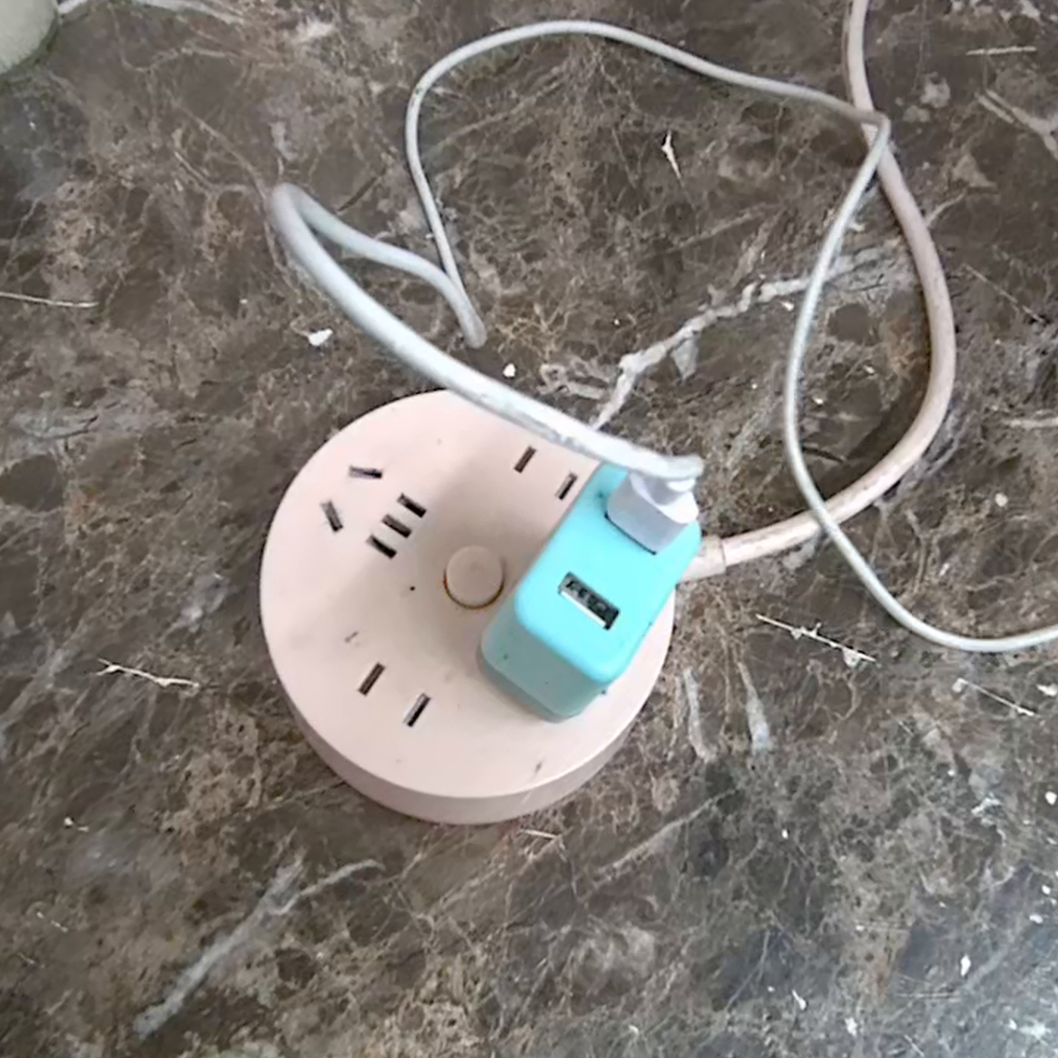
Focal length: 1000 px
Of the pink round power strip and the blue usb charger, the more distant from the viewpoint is the pink round power strip.
